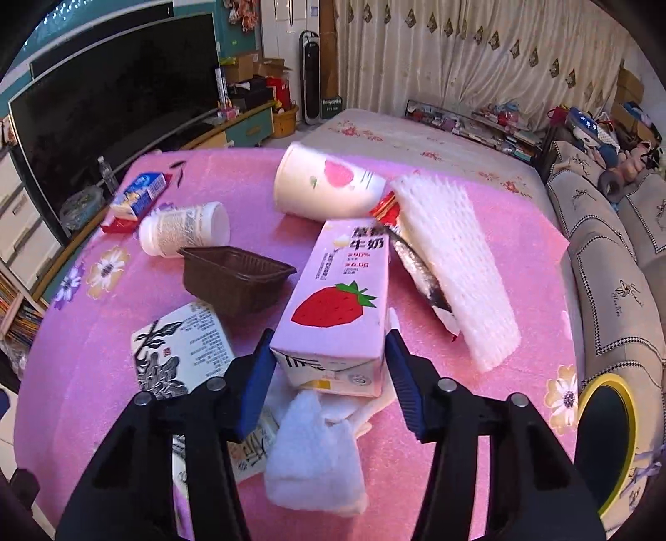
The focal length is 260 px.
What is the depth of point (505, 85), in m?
1.474
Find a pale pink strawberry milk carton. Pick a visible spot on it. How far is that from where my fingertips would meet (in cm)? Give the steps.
Where the fingertips would meet: pixel (332, 343), depth ≈ 12.9 cm
Pale pink strawberry milk carton: pixel (337, 300), depth ≈ 11.8 cm
Ahead = object depth - fingertip depth = 11.8 - 12.9 = -1.1 cm
Right of the fingertips ≈ 0.2 cm
Down from the fingertips ≈ -2.4 cm
Total distance = √(ahead² + right² + down²) = √((-1.1)² + 0.2² + (-2.4)²) = 2.6 cm
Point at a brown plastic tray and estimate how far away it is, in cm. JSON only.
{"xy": [237, 277], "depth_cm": 13.6}
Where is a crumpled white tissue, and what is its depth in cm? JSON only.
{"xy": [312, 454], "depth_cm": 8.5}
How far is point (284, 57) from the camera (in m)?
1.643
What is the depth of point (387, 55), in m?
1.759
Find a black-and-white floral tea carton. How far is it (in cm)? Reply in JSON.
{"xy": [183, 350], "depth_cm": 13.1}
